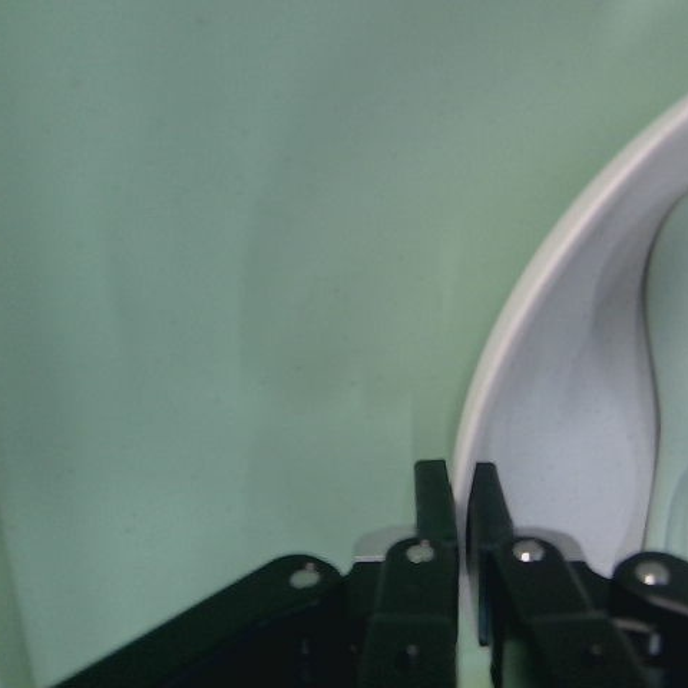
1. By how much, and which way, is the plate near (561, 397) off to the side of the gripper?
right: 28 mm
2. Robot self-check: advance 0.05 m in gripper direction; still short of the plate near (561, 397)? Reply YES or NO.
NO
